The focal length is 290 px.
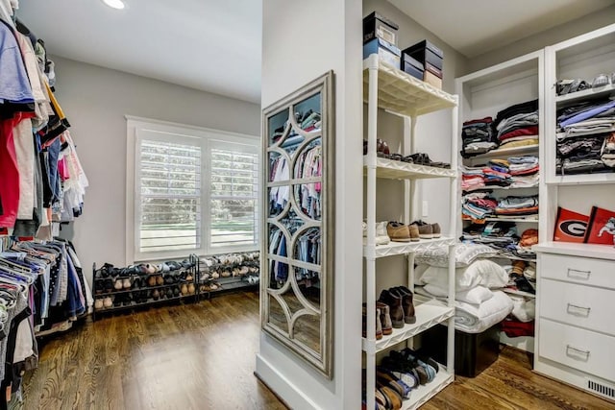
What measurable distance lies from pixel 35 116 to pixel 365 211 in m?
1.68

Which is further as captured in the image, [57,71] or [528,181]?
[57,71]

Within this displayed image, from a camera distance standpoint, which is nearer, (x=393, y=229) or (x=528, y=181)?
(x=393, y=229)

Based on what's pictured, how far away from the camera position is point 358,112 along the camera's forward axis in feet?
4.75

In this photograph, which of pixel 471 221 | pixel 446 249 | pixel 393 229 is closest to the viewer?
pixel 393 229

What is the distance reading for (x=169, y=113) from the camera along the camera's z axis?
371 centimetres

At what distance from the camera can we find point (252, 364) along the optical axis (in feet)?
7.16

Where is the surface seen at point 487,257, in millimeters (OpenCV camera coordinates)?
(1602, 470, 2566)

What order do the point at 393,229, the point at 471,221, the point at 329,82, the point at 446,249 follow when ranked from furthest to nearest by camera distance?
the point at 471,221 > the point at 446,249 > the point at 393,229 > the point at 329,82

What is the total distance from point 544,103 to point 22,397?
4.08 metres

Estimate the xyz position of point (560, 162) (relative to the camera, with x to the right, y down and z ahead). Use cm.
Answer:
(190, -32, 217)

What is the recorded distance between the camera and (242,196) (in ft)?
14.1

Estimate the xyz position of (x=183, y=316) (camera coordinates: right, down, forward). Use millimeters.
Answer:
(-1345, 1205, 3119)

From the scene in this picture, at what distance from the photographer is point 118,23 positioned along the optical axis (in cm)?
250

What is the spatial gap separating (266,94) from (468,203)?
205 centimetres

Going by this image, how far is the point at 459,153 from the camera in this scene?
8.96ft

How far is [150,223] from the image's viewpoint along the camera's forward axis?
141 inches

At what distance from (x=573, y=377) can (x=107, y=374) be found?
3145 millimetres

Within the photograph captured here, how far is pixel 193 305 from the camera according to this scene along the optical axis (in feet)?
11.4

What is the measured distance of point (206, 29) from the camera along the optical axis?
2561mm

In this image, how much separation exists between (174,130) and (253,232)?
1797 millimetres

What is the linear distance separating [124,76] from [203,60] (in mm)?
1065

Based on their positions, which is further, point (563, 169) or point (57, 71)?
point (57, 71)
